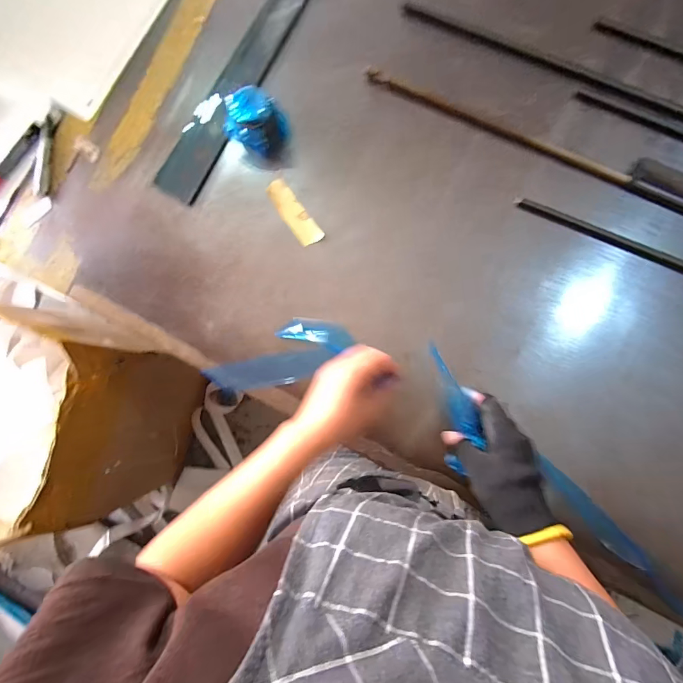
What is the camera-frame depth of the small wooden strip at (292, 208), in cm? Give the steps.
Opposite edges: (270, 183), (316, 243)
True size parallel to the image plane ≈ 10.4 cm
Size in pixels = √((316 − 270)² + (243 − 183)²) = 76 px
Focal length ≈ 380 px
Distance = focal length × true size / size in pixels = 380 × 10.4 / 76 = 52.0 cm
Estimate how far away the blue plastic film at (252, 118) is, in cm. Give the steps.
Opposite edges: (256, 86), (256, 157)
True size parallel to the image plane ≈ 9.6 cm
Size in pixels = 157 − 86 = 71 px
Distance = focal length × true size / size in pixels = 380 × 9.6 / 71 = 51.4 cm
